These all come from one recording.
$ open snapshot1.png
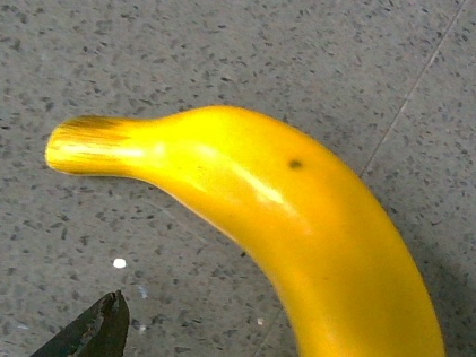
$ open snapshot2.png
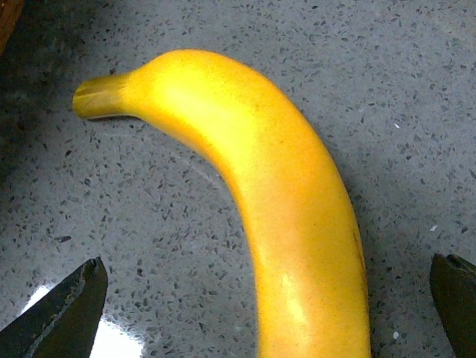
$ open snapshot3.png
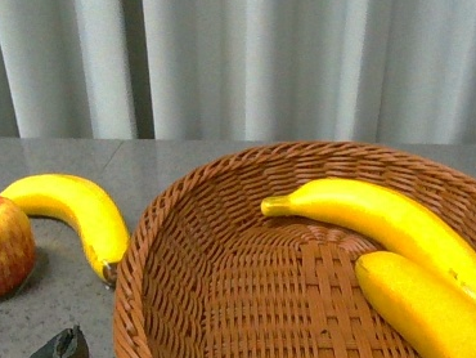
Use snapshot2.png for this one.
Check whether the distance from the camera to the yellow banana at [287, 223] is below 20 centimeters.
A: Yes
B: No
A
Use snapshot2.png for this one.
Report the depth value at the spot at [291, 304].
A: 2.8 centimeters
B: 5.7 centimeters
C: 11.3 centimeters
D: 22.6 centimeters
C
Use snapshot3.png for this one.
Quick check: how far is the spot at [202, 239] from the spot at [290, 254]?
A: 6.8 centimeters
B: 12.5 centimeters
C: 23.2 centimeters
A
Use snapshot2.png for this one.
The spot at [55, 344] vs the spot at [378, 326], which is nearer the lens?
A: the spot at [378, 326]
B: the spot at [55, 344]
B
